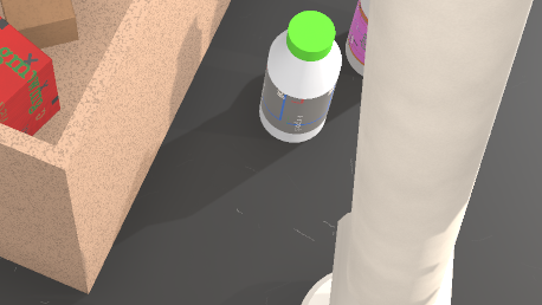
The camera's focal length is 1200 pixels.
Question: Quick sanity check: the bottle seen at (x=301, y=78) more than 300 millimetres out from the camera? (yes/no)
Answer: Yes.

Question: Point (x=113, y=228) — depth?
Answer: Depth: 800 millimetres.

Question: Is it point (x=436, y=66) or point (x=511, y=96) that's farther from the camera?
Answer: Point (x=511, y=96) is the farther one.

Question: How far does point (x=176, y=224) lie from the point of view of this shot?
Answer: Depth: 832 millimetres.

